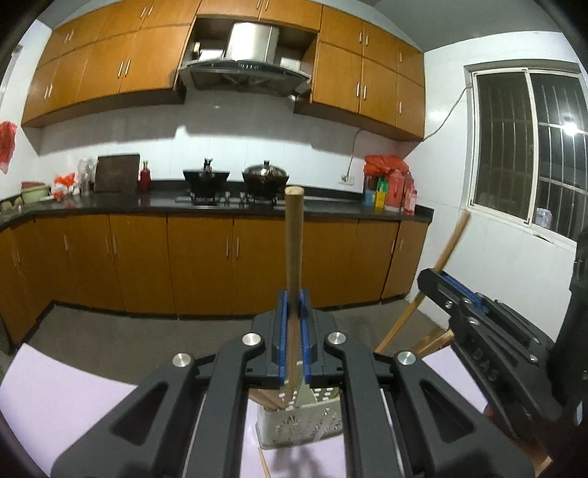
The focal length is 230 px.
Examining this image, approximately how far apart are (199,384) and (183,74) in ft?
5.313

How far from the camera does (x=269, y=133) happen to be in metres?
1.640

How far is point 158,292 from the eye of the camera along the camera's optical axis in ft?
3.924

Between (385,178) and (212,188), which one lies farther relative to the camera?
(385,178)

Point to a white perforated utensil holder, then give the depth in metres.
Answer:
(301, 422), 0.209 metres

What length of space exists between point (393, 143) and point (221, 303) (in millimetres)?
2111

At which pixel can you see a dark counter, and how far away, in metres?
(110, 202), 1.038 metres

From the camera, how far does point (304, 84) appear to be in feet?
4.171

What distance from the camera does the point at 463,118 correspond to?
1198 mm

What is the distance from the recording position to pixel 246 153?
5.377 ft

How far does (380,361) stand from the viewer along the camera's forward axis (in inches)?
2.86

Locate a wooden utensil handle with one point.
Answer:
(294, 235)

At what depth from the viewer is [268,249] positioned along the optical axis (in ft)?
4.342

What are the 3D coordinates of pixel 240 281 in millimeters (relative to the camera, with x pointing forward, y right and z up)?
(1341, -319, -257)

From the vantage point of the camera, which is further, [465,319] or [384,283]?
[384,283]

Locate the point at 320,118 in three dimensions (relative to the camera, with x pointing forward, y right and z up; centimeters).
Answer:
(170.1, 23.0, 102.1)

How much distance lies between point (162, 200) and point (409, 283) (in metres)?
2.043

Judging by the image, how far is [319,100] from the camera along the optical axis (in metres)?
1.317

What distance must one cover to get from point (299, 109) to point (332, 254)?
1.124 metres

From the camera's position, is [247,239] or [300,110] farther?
[300,110]
